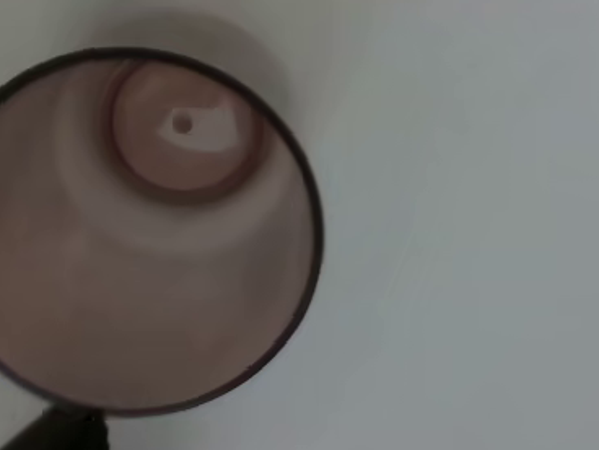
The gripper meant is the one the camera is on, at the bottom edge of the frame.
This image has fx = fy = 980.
In the left-right direction, how far is the mauve cup from the fingers? left 6.5 cm
Along the gripper's forward direction, how far do the fingertips have left to the mauve cup? 14.3 cm
